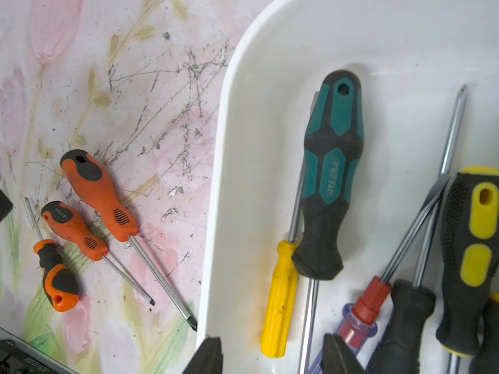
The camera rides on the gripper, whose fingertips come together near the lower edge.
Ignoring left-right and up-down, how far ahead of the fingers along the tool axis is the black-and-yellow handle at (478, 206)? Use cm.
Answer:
4.5
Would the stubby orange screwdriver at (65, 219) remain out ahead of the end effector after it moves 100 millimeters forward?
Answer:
Yes
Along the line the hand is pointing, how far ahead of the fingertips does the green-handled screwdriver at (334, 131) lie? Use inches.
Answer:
3.2
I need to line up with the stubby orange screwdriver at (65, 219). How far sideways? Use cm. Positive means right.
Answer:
-20.6
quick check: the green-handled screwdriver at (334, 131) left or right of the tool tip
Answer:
right
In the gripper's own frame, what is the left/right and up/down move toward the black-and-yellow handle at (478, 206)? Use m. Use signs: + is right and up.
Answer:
(0.092, 0.029)
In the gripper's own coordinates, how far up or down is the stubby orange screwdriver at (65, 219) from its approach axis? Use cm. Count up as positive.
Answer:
-5.5
